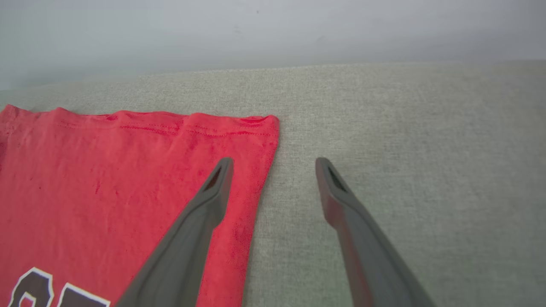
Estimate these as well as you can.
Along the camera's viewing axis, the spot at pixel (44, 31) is 31.9 centimeters out.
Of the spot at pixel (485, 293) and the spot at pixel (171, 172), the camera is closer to the spot at pixel (485, 293).
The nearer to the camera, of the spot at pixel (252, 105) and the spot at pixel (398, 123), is the spot at pixel (398, 123).
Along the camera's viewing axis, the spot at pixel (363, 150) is 16.7 centimeters out.
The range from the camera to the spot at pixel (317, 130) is 18.2 centimeters.
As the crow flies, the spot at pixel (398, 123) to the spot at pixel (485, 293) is 12.8 centimeters.
